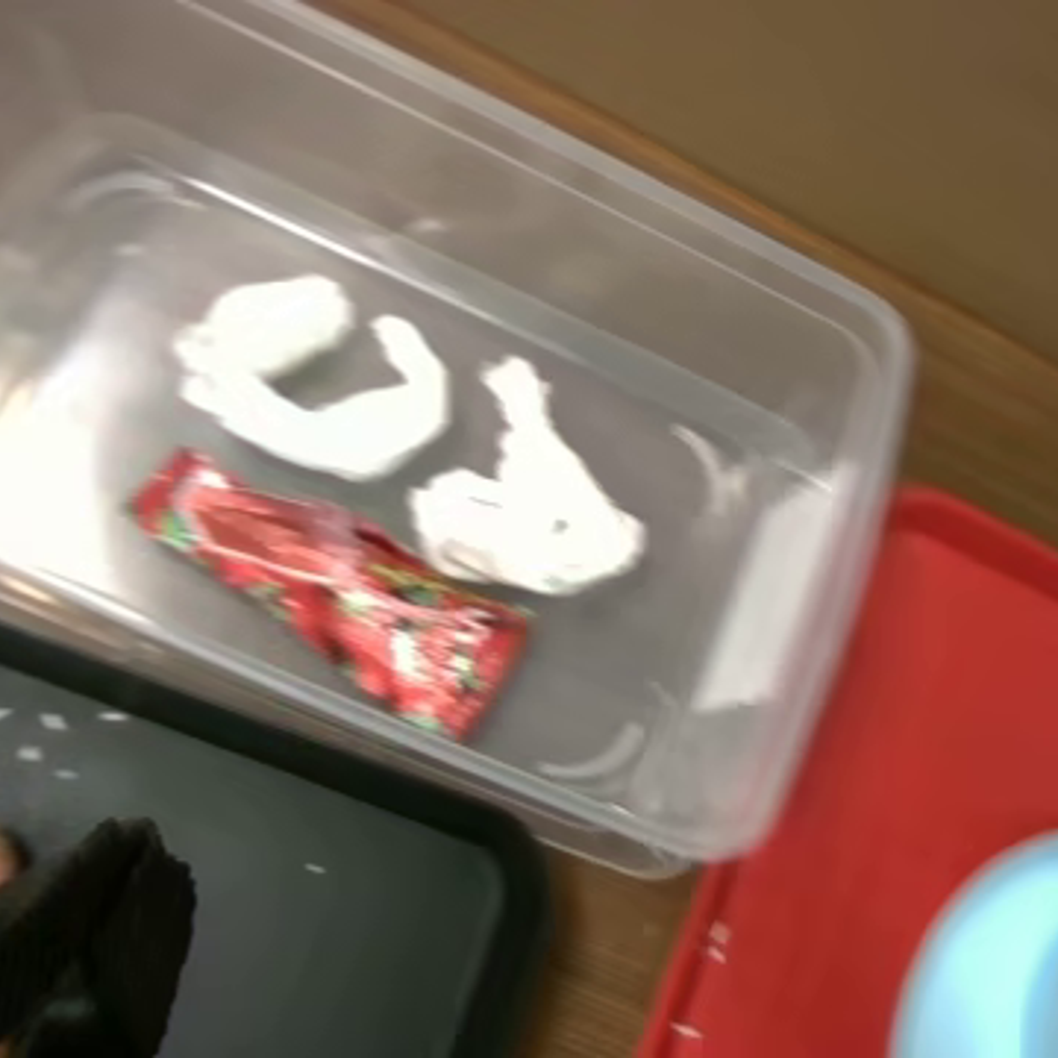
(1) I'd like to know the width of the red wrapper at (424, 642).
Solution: 4.3 cm
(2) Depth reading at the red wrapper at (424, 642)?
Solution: 32.3 cm
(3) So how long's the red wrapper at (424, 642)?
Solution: 13.6 cm
